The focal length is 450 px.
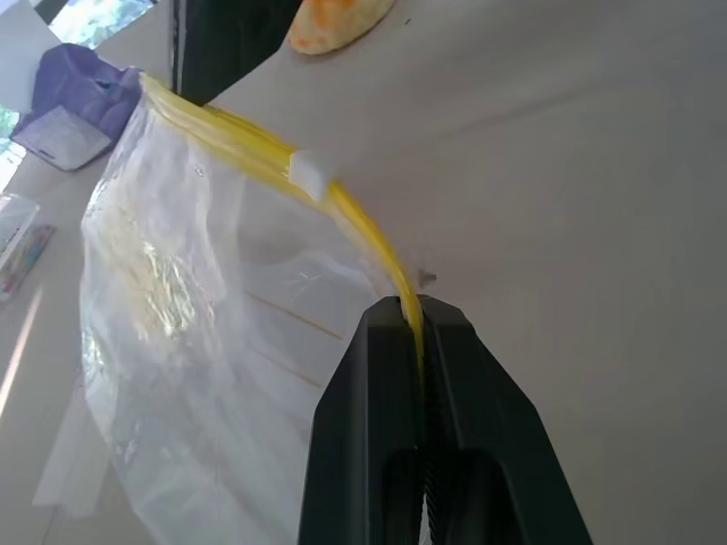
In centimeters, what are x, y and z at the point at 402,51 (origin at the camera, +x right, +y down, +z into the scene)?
(2.3, -13.3, 26.1)

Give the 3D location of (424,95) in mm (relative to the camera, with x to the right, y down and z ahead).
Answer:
(31, -94, 229)

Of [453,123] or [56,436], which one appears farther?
[56,436]

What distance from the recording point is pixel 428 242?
0.181 metres

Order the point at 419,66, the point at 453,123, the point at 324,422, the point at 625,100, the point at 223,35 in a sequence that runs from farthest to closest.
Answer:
the point at 419,66, the point at 453,123, the point at 625,100, the point at 223,35, the point at 324,422

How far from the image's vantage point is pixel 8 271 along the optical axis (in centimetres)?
40.0

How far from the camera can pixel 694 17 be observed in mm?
167

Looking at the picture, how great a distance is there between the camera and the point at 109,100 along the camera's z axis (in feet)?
1.453

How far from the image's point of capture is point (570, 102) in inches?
7.01

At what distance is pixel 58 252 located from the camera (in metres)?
0.394

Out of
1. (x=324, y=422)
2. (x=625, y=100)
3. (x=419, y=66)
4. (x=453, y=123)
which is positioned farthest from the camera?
(x=419, y=66)

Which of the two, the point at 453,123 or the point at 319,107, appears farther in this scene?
the point at 319,107

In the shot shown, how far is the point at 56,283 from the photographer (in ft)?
1.189

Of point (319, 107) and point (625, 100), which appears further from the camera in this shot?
point (319, 107)

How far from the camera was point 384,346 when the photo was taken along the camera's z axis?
7.2 centimetres

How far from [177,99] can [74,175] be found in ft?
1.463

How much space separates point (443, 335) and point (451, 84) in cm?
18.4

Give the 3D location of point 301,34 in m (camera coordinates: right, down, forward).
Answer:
(-0.044, -0.172, 0.311)

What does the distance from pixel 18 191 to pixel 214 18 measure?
1.955ft

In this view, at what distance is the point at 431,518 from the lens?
0.227 feet

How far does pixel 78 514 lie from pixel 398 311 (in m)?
0.221

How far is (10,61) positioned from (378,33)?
1.211ft

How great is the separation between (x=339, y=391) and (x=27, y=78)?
524 mm
